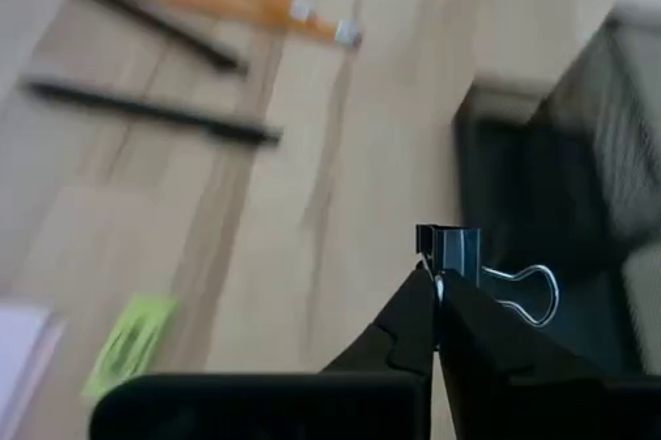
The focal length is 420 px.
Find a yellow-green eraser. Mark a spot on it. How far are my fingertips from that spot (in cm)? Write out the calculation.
Where the fingertips would meet: pixel (429, 285), depth ≈ 10.9 cm
Yellow-green eraser: pixel (124, 355), depth ≈ 19.2 cm
Forward = object depth - fingertip depth = 19.2 - 10.9 = 8.3 cm
Right of the fingertips ≈ -13.3 cm
Down from the fingertips ≈ 4.7 cm
Distance = √(forward² + right² + down²) = √(8.3² + (-13.3)² + 4.7²) = 16.4 cm
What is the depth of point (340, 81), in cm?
28.7
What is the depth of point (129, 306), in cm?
20.1
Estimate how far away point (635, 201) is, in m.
0.231
